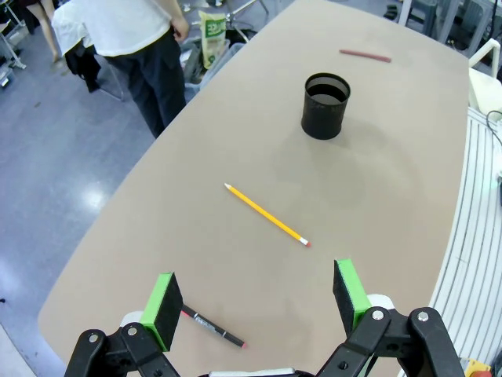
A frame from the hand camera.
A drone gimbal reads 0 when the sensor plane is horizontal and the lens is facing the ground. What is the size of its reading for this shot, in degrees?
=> About 27 degrees.
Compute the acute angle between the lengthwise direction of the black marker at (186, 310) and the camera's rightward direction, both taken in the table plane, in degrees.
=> About 30 degrees.
